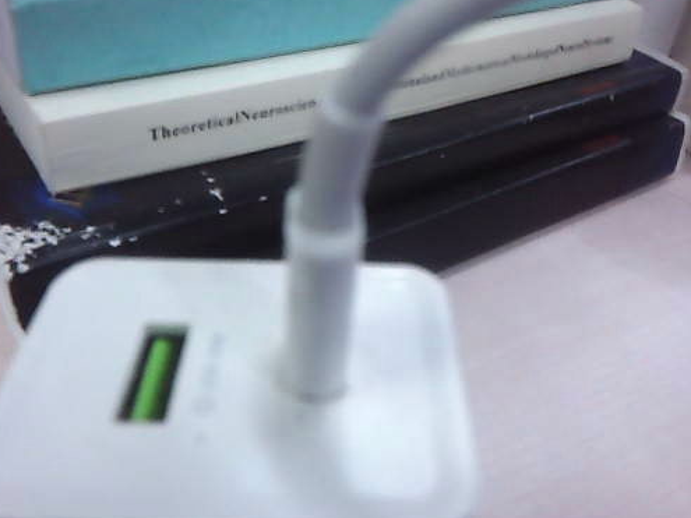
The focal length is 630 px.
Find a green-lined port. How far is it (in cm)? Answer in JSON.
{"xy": [148, 395], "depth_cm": 6.9}
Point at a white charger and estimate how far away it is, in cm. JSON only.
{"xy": [212, 437], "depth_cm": 6.7}
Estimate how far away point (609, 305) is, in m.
0.233
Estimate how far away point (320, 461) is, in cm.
6.6
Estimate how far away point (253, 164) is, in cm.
18.9
